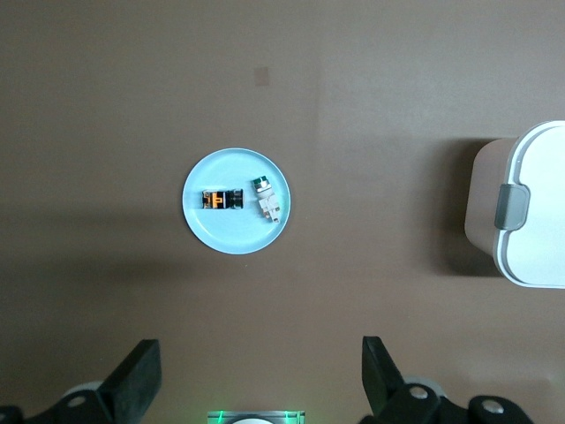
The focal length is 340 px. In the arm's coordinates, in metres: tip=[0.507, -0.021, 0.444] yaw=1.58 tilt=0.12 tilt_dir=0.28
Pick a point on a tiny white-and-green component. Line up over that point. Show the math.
Tiny white-and-green component: at (266, 202)
Going straight down, the gripper lands at: (270, 202)
Gap right in the image: about -0.008 m
Gap up in the image: about 0.000 m
Image right, in the arm's axes = (cos(yaw), sin(yaw)) = (cos(1.58), sin(1.58)) = (-0.009, 1.000)
Image up, in the arm's axes = (-sin(yaw), cos(yaw)) = (-1.000, -0.009)
Move = gap right * image right + gap up * image up = -0.008 * (-0.009, 1.000) + 0.000 * (-1.000, -0.009) = (0.000, -0.008) m
Target = tip + move = (0.507, -0.021) + (0.000, -0.008) = (0.507, -0.029) m
Length of the move = sqrt(0.000^2 + (-0.008)^2) = 0.008 m
Lined up before the move (within 0.02 m)? 0.008 < 0.02, so yes
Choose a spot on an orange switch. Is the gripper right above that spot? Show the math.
Orange switch: at (222, 200)
Going straight down, the gripper lands at: (270, 202)
Gap right in the image: about -0.082 m
Gap up in the image: about 0.003 m
Image right, in the arm's axes = (cos(yaw), sin(yaw)) = (cos(1.58), sin(1.58)) = (-0.009, 1.000)
Image up, in the arm's axes = (-sin(yaw), cos(yaw)) = (-1.000, -0.009)
Move = gap right * image right + gap up * image up = -0.082 * (-0.009, 1.000) + 0.003 * (-1.000, -0.009) = (-0.002, -0.082) m
Target = tip + move = (0.507, -0.021) + (-0.002, -0.082) = (0.505, -0.103) m
Length of the move = sqrt((-0.002)^2 + (-0.082)^2) = 0.082 m
Lined up (within 0.02 m)? 0.082 >= 0.02, so no
